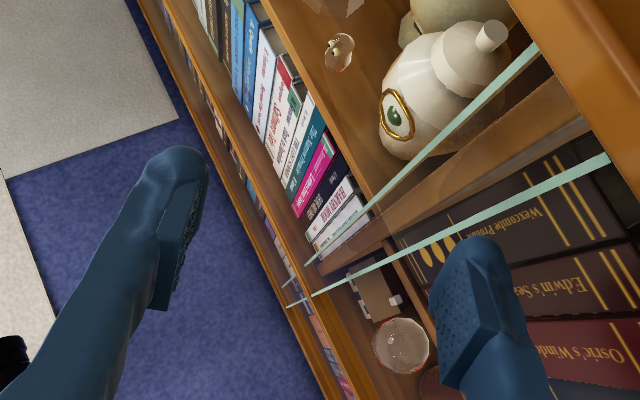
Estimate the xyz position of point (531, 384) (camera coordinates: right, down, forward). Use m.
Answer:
(0.044, 0.038, 0.092)

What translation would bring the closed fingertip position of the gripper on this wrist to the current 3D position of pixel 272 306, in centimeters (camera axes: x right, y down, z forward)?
(-9.3, 19.5, 71.9)

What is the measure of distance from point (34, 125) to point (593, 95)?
99.0 centimetres

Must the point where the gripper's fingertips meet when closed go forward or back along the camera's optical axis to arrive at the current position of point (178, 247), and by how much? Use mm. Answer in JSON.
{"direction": "back", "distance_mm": 40}

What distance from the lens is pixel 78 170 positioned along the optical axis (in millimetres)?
860

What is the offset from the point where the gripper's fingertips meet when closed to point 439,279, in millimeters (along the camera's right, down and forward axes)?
(35, 14, 0)

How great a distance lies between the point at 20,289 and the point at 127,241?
857 mm

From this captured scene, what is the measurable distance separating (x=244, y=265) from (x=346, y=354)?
0.377m

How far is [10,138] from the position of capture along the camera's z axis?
0.850 meters

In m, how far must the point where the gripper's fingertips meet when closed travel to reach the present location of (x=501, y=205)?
0.066

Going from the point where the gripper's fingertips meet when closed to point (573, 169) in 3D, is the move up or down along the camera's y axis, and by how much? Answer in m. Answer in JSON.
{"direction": "up", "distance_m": 0.019}

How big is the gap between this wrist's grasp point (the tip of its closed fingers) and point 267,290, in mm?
752

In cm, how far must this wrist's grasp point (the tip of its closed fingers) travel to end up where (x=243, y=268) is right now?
75.5

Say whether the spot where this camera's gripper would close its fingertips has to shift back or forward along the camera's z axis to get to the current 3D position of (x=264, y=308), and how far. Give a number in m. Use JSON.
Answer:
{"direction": "forward", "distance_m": 0.715}

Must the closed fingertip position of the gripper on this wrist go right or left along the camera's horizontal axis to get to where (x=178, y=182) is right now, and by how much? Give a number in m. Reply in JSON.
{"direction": "left", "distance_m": 0.038}

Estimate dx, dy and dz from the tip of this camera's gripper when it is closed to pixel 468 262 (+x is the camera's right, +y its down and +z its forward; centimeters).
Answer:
(4.0, 0.7, -1.1)

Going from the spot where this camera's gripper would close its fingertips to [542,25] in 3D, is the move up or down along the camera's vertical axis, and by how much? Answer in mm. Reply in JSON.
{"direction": "up", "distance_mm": 54}

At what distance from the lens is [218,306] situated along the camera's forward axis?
32.94 inches

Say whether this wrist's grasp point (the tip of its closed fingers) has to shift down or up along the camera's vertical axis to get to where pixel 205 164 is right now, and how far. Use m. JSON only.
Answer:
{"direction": "up", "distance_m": 0.020}

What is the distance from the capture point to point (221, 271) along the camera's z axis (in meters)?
0.856
